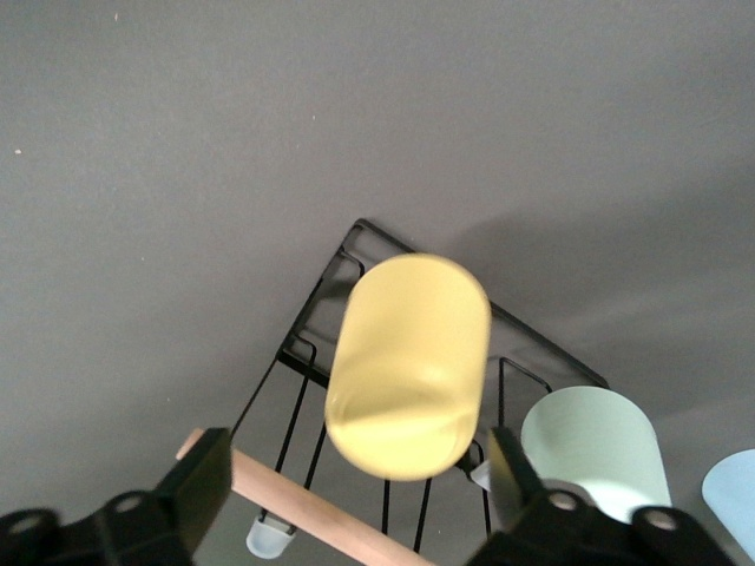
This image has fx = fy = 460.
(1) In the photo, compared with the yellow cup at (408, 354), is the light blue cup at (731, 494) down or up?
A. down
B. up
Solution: A
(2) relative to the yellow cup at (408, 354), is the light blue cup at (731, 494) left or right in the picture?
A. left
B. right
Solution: B
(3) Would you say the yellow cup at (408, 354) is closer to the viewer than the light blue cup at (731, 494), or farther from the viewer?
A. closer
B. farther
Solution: A
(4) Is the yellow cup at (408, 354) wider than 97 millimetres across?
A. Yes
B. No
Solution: B
